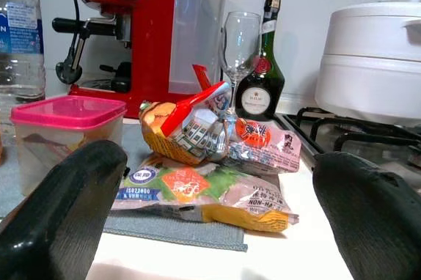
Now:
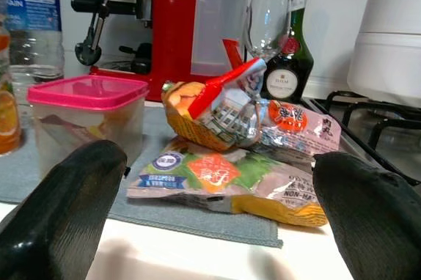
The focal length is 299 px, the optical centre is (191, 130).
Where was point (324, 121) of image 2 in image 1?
[286, 136]
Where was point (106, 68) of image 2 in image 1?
[87, 87]
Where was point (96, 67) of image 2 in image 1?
[77, 86]
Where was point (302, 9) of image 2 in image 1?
[272, 32]
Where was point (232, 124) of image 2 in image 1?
[202, 140]
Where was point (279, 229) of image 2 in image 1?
[245, 235]
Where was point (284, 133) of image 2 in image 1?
[250, 147]
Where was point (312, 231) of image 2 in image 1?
[274, 235]
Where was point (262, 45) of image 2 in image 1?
[236, 65]
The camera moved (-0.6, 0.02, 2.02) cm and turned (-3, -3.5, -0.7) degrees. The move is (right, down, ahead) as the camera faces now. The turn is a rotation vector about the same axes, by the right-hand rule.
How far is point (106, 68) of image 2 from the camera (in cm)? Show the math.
Same point in image 1: (87, 87)
Lens distortion: small
Corrected for the turn = (87, 87) rotated by (3, 3.5, 0.7) degrees = (107, 71)
Parallax in y = 71 - 68 = 3 px, too small to triangulate
Estimated depth ≈ 51.7 cm
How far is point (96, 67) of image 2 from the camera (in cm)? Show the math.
Same point in image 1: (77, 86)
Lens distortion: small
Corrected for the turn = (77, 86) rotated by (3, 3.5, 0.7) degrees = (97, 70)
Parallax in y = 70 - 67 = 3 px, too small to triangulate
Estimated depth ≈ 52.0 cm
